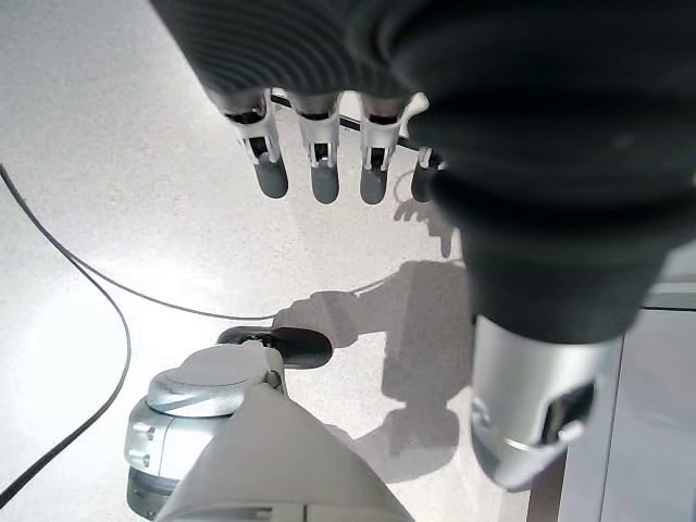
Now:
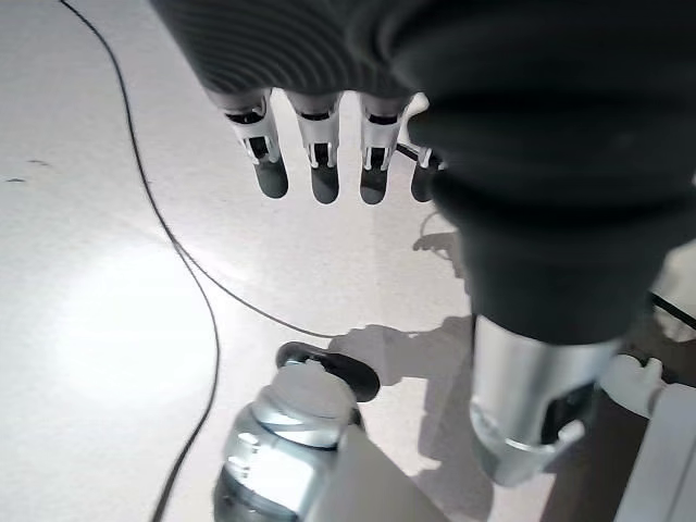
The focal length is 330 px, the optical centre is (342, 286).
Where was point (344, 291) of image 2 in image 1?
[272, 265]
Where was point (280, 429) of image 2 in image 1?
[171, 407]
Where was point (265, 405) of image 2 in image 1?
[155, 389]
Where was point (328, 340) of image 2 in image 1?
[272, 319]
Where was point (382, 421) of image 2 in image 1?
[342, 380]
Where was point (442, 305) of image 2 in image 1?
[373, 254]
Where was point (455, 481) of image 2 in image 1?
[425, 416]
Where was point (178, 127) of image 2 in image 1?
[40, 132]
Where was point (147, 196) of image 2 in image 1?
[27, 215]
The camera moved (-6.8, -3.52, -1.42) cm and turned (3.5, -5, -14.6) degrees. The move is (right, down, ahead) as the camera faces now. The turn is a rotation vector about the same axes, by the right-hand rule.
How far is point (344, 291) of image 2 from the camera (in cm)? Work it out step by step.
In image 1: (272, 265)
Lens distortion: small
With the camera's turn undone = (272, 265) rotated by (-3.5, 5, 14.6) degrees = (306, 272)
Disparity in x = 306 − 344 = -38 px
Pixels from centre = 306 − 342 = -36 px
Depth = (focal length × move right − pixels from centre × move ahead) ÷ disparity = (330 × (-6.8) − (-36) × (-1.42)) ÷ (-38) = (-2244 − 51.12) ÷ (-38) = -2295.12 ÷ (-38) = 60.4 cm
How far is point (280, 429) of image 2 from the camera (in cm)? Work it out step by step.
In image 1: (171, 407)
Lens distortion: small
With the camera's turn undone = (171, 407) rotated by (-3.5, 5, 14.6) degrees = (176, 381)
Disparity in x = 176 − 280 = -104 px
Pixels from centre = 176 − 342 = -166 px
Depth = (focal length × move right − pixels from centre × move ahead) ÷ disparity = (330 × (-6.8) − (-166) × (-1.42)) ÷ (-104) = (-2244 − 235.72) ÷ (-104) = -2479.72 ÷ (-104) = 23.8 cm
